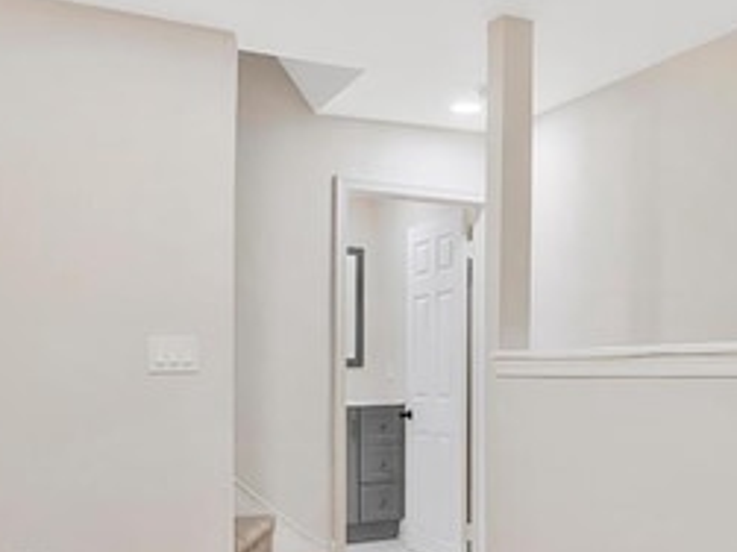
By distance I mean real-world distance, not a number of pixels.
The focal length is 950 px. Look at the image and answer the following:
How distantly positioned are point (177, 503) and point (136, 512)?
140mm

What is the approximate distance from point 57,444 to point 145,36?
4.87 ft

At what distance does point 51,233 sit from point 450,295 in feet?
8.44

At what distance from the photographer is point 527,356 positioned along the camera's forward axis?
3238 millimetres

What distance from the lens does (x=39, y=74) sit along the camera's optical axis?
143 inches

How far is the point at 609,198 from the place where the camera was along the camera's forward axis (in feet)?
14.1

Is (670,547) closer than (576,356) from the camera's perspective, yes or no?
Yes

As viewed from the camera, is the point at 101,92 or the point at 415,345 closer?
the point at 101,92

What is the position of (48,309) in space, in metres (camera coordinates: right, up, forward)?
(-1.06, -0.13, 3.57)

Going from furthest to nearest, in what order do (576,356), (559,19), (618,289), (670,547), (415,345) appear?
(415,345) → (618,289) → (559,19) → (576,356) → (670,547)

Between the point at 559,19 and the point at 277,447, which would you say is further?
the point at 277,447

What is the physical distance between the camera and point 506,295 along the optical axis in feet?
11.3

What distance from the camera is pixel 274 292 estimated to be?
4.84 metres

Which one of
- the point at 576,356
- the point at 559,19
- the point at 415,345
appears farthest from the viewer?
the point at 415,345

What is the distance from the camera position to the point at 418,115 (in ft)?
16.3

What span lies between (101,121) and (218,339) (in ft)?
2.81

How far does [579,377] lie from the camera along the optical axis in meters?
2.95

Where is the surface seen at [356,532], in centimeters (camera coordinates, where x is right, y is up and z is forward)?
(-6, -170, 628)

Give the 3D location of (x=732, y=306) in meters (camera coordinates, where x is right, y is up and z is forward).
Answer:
(1.39, -0.11, 3.46)

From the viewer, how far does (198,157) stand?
3783 millimetres

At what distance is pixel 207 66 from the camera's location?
12.5 ft

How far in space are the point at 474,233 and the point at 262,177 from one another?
1.33 m

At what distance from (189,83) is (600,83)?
1772 millimetres
